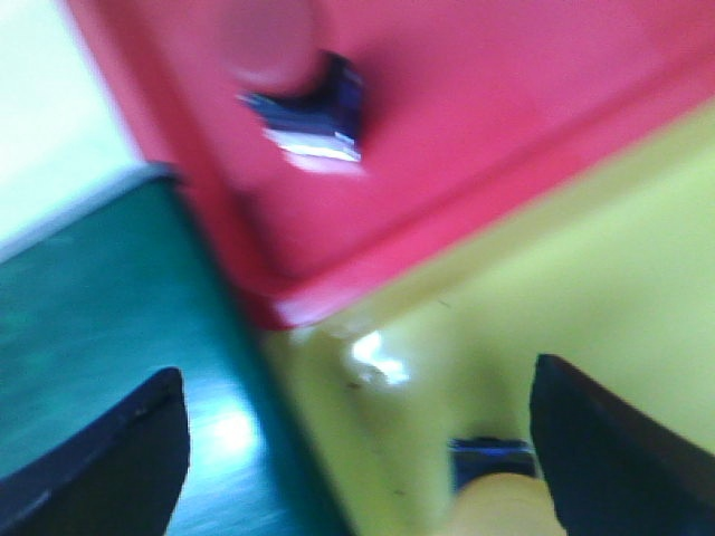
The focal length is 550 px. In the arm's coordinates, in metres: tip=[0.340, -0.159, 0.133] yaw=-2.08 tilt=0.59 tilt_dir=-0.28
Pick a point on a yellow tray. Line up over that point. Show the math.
Yellow tray: pixel (597, 276)
Where the gripper would land: (408, 390)
Error right in the picture ~ 0.079 m
Error up in the picture ~ 0.045 m
Picture right, in the arm's axes = (cos(yaw), sin(yaw)) = (cos(-2.08), sin(-2.08)) = (-0.487, -0.873)
Picture up, in the arm's axes = (-sin(yaw), cos(yaw)) = (0.873, -0.487)
Move = error right * picture right + error up * picture up = 0.079 * (-0.487, -0.873) + 0.045 * (0.873, -0.487) = (0.001, -0.091) m
Goal = tip + move = (0.340, -0.159) + (0.001, -0.091) = (0.341, -0.250) m
Length of the move = sqrt(0.001**2 + (-0.091)**2) = 0.091 m
Already lined up (within 0.02 m)? 0.091 >= 0.02, so no
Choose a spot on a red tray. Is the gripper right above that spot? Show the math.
Red tray: pixel (497, 99)
Where the gripper would land: (408, 390)
Error right in the picture ~ 0.044 m
Error up in the picture ~ 0.126 m
Picture right, in the arm's axes = (cos(yaw), sin(yaw)) = (cos(-2.08), sin(-2.08)) = (-0.487, -0.873)
Picture up, in the arm's axes = (-sin(yaw), cos(yaw)) = (0.873, -0.487)
Move = error right * picture right + error up * picture up = 0.044 * (-0.487, -0.873) + 0.126 * (0.873, -0.487) = (0.089, -0.100) m
Goal = tip + move = (0.340, -0.159) + (0.089, -0.100) = (0.429, -0.259) m
Length of the move = sqrt(0.089**2 + (-0.100)**2) = 0.134 m
Lined up (within 0.02 m)? 0.134 >= 0.02, so no
